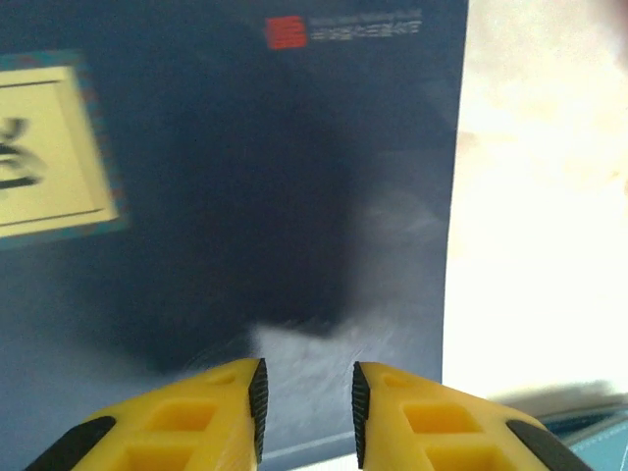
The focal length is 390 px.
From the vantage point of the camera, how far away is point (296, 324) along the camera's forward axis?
111mm

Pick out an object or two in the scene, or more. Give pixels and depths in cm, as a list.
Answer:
- small red square logo [287, 31]: 8.6 cm

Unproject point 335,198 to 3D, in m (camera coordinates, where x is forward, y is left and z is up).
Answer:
(0.101, -0.007, 0.010)

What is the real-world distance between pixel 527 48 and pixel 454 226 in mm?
50

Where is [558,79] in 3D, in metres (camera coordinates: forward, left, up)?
(0.104, -0.068, 0.043)

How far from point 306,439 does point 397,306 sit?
0.054 metres

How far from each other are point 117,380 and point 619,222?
0.530 ft

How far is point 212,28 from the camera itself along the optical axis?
0.083 meters

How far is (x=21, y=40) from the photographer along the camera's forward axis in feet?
0.251

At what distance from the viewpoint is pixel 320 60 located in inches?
3.52

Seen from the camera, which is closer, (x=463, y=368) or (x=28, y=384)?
(x=28, y=384)

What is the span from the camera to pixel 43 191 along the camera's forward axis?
0.283ft

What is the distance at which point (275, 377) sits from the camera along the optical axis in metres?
0.116

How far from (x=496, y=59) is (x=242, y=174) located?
0.234 ft

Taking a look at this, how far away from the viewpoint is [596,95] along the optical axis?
0.353ft

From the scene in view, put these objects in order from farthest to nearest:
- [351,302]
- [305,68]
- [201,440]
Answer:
[351,302] > [305,68] > [201,440]

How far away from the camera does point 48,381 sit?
3.99 inches

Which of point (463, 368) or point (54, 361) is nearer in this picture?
point (54, 361)
